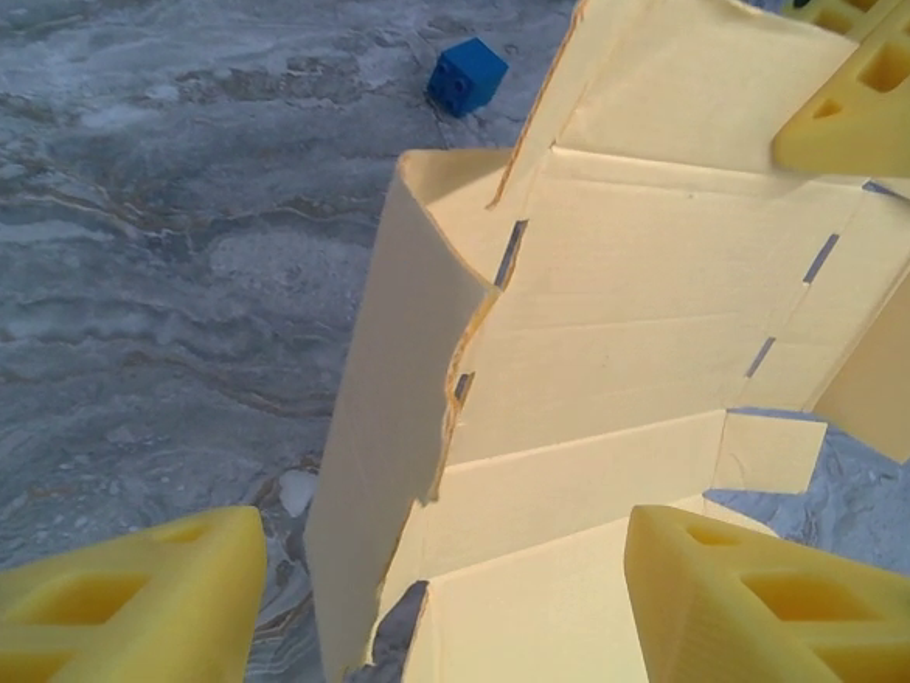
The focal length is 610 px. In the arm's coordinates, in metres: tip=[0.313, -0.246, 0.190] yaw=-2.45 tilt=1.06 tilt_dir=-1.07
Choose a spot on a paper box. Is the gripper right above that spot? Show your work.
Paper box: at (631, 326)
Spot straight below the gripper: (298, 641)
Gap right in the image: about 0.074 m
Gap up in the image: about 0.077 m
Image right, in the arm's axes = (cos(yaw), sin(yaw)) = (cos(-2.45), sin(-2.45)) = (-0.770, -0.638)
Image up, in the arm's axes = (-sin(yaw), cos(yaw)) = (0.638, -0.770)
Move = gap right * image right + gap up * image up = 0.074 * (-0.770, -0.638) + 0.077 * (0.638, -0.770) = (-0.008, -0.107) m
Target = tip + move = (0.313, -0.246) + (-0.008, -0.107) = (0.305, -0.353) m
Length of the move = sqrt((-0.008)^2 + (-0.107)^2) = 0.107 m
Lined up (within 0.02 m)? 0.107 >= 0.02, so no
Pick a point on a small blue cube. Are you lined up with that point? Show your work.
Small blue cube: at (466, 75)
Spot straight below the gripper: (298, 641)
Gap right in the image: about 0.061 m
Gap up in the image: about 0.320 m
Image right, in the arm's axes = (cos(yaw), sin(yaw)) = (cos(-2.45), sin(-2.45)) = (-0.770, -0.638)
Image up, in the arm's axes = (-sin(yaw), cos(yaw)) = (0.638, -0.770)
Move = gap right * image right + gap up * image up = 0.061 * (-0.770, -0.638) + 0.320 * (0.638, -0.770) = (0.157, -0.285) m
Target = tip + move = (0.313, -0.246) + (0.157, -0.285) = (0.470, -0.531) m
Length of the move = sqrt(0.157^2 + (-0.285)^2) = 0.325 m
Lined up (within 0.02 m)? 0.325 >= 0.02, so no
